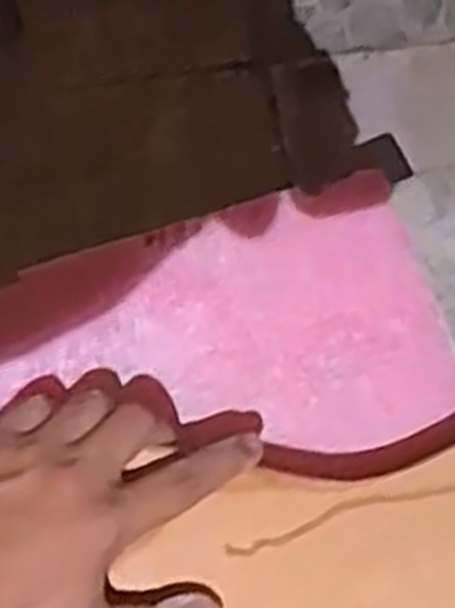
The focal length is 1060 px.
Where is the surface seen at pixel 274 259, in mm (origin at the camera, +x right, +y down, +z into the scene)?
(25, -24, 569)

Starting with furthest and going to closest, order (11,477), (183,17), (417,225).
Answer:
1. (183,17)
2. (417,225)
3. (11,477)

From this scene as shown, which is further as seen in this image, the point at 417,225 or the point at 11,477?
the point at 417,225

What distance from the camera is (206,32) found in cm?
107.3

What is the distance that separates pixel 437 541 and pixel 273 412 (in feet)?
0.347

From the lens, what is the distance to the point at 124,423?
484mm

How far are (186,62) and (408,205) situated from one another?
21.39 inches

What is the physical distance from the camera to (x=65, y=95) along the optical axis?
3.425ft

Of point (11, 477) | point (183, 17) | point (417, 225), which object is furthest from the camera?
point (183, 17)

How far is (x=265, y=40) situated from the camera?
1.076 m

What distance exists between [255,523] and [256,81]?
2.198ft

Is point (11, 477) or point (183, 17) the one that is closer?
point (11, 477)

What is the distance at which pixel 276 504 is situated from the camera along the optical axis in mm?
490

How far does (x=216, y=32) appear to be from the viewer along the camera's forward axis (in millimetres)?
1075

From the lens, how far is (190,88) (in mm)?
1066

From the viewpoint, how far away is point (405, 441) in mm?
546

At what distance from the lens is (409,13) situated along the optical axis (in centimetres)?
110.2

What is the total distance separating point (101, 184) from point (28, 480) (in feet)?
2.041

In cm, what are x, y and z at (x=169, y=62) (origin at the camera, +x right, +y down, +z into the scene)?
(-6.0, -24.8, 106.6)

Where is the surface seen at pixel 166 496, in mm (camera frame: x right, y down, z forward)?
(-27, 83, 465)

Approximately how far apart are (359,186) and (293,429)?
14.0 centimetres

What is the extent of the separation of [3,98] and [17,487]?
665 millimetres
